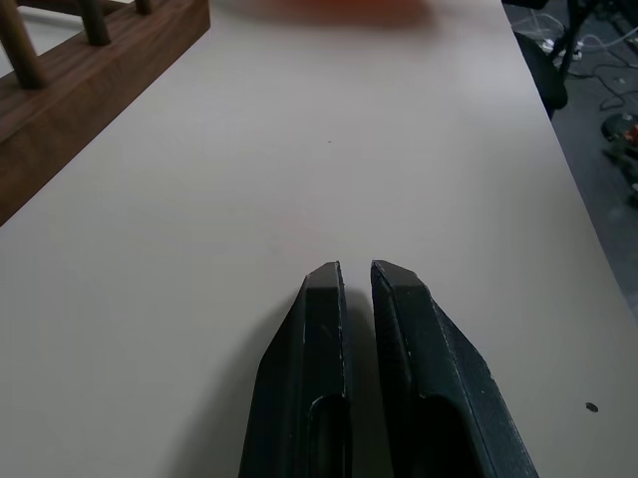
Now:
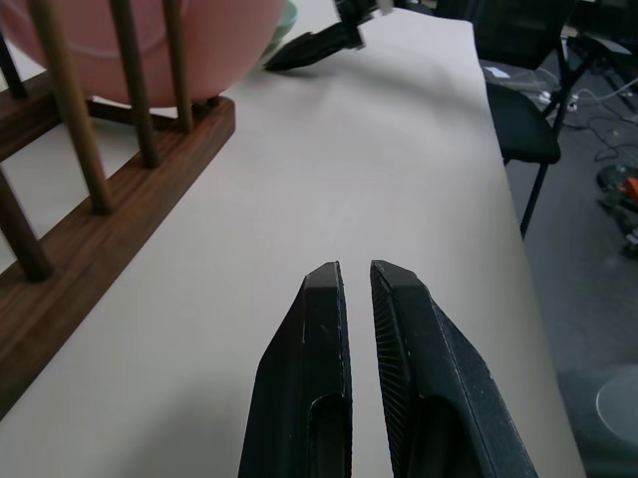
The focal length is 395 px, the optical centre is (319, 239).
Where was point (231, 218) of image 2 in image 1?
[204, 111]
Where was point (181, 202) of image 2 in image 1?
[143, 95]
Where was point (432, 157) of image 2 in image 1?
[441, 56]
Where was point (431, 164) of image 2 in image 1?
[441, 62]
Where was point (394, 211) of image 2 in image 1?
[400, 105]
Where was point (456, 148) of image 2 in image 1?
[468, 48]
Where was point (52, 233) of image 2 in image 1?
out of view
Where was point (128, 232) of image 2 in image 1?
[67, 112]
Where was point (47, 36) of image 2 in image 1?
out of view
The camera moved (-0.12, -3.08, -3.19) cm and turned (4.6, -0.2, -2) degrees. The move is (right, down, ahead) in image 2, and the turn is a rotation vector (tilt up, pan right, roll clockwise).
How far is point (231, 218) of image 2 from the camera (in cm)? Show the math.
Match in image 1: (204, 111)
Lens distortion: small
Without the rotation = (204, 111) rotated by (-4.6, 0.2, 2) degrees = (212, 142)
Parallax in y = 142 - 218 = -76 px
Pixels from centre = 142 - 239 = -97 px
Depth = (focal length * move down - pixels from centre * move ahead) / parallax = (395 * (-3.08) - (-97) * (-3.19)) / (-76) = (-1216.6 - 309.43) / (-76) = -1526.03 / (-76) = 20.1 cm
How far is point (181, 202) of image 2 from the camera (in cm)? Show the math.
Match in image 1: (143, 95)
Lens distortion: small
Without the rotation = (143, 95) rotated by (-4.6, 0.2, 2) degrees = (154, 124)
Parallax in y = 124 - 202 = -78 px
Pixels from centre = 124 - 239 = -115 px
Depth = (focal length * move down - pixels from centre * move ahead) / parallax = (395 * (-3.08) - (-115) * (-3.19)) / (-78) = (-1216.6 - 366.85) / (-78) = -1583.45 / (-78) = 20.3 cm
